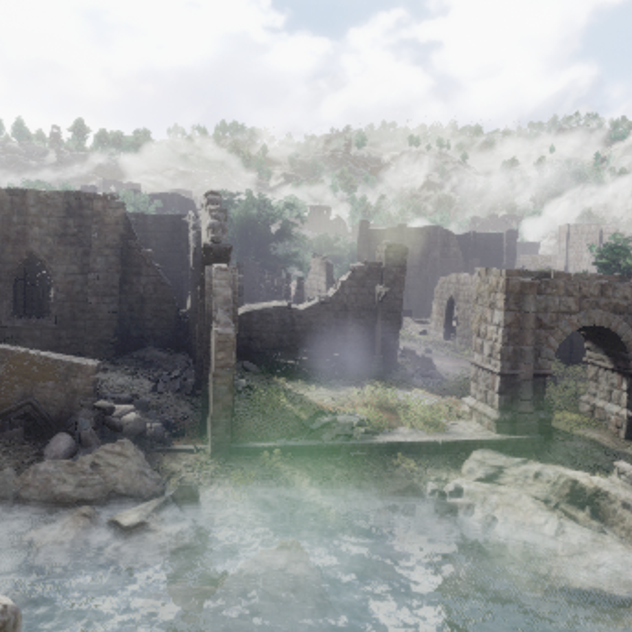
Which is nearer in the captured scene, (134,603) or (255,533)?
(134,603)

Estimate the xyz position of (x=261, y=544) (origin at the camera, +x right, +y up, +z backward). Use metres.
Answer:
(-1.30, -5.75, -15.30)

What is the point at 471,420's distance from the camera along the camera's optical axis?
22.9 meters

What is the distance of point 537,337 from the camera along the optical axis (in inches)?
841

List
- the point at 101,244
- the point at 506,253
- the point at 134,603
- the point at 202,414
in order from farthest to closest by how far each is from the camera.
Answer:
the point at 506,253 → the point at 101,244 → the point at 202,414 → the point at 134,603

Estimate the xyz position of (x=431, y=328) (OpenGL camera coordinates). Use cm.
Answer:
(1056, -112, -5203)

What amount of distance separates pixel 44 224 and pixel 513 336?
67.5 ft

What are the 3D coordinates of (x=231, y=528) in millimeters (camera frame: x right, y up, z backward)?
(-2080, -5448, -15692)

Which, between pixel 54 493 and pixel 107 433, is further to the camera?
pixel 107 433

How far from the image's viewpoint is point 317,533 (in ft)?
52.0

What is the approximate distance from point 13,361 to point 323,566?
34.9 ft

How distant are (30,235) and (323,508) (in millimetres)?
18478

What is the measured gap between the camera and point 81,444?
58.0 feet

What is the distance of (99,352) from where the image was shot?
27.9m

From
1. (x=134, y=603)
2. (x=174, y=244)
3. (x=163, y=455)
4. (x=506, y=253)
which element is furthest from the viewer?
(x=506, y=253)

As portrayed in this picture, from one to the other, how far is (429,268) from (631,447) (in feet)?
174

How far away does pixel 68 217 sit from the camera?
89.0 ft

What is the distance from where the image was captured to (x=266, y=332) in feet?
98.3

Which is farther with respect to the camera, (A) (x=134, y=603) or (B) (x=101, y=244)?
(B) (x=101, y=244)

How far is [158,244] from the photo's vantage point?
1479 inches

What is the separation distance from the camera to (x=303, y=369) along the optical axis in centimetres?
2723

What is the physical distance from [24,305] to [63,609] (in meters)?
26.5

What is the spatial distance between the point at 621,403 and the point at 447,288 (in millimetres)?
27365
